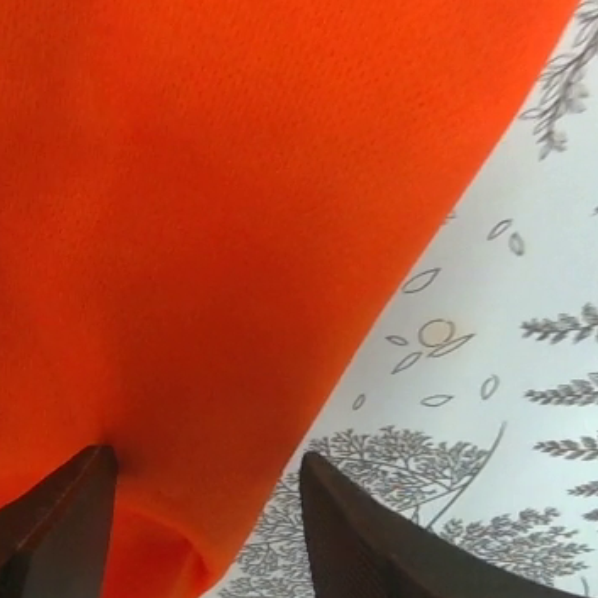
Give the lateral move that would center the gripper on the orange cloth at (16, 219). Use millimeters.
Left 34 mm.
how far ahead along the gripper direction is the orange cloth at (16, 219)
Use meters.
0.020 m.
